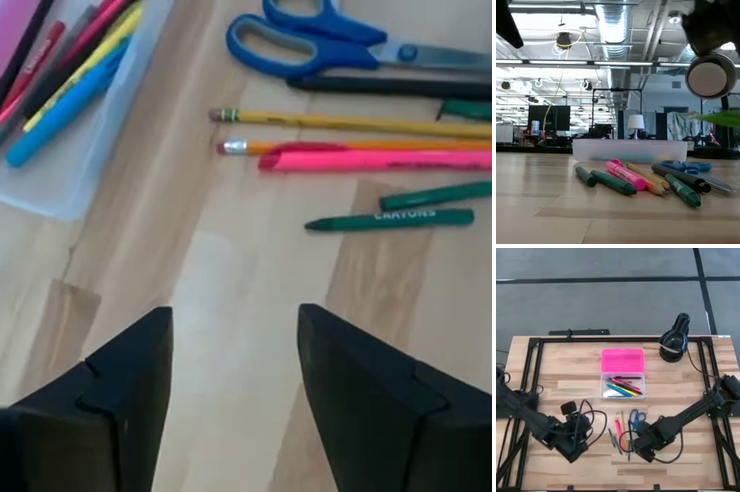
(1) Looking at the image, does the scissors at (357, 40) sit to the right of the end effector? (yes/no)
Solution: Yes.
(2) 42 cm forward along the gripper axis — would that still leave it short of the scissors at (357, 40)? (yes/no)
Solution: No.
(3) Which way in the onboard image, up or down, gets the tool pointing at the scissors at (357, 40)?
Solution: up
